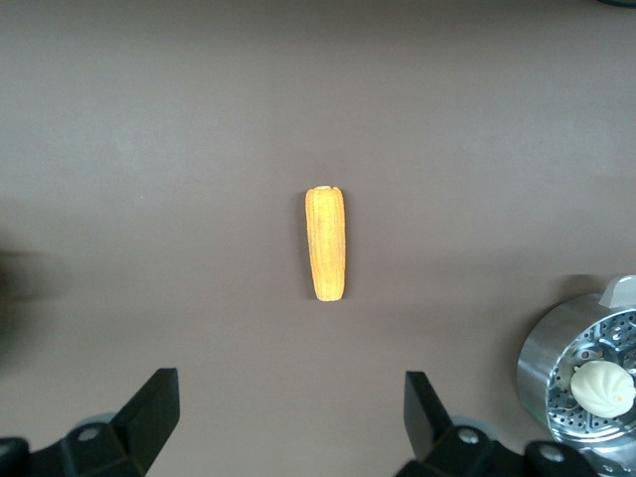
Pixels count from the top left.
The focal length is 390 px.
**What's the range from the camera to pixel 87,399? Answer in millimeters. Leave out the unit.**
573

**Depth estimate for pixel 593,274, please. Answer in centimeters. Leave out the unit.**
56.0

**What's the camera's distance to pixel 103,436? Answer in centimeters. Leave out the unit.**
10.5

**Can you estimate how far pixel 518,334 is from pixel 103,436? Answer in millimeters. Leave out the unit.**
593

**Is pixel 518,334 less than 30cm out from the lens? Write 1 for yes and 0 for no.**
0

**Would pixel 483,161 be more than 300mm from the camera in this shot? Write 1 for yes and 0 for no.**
1

